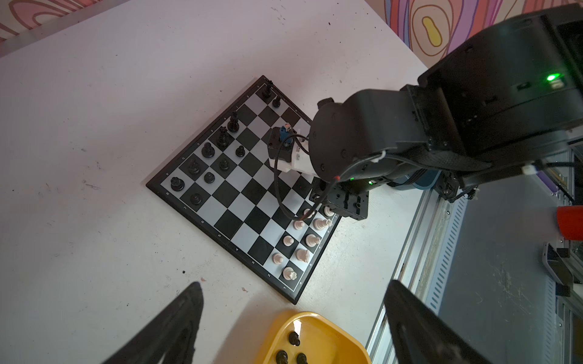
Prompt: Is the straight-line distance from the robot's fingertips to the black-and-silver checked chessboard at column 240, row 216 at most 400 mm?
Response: yes

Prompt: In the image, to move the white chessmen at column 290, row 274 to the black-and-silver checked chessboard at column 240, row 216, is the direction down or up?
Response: up

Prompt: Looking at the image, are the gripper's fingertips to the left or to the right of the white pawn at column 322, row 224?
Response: left

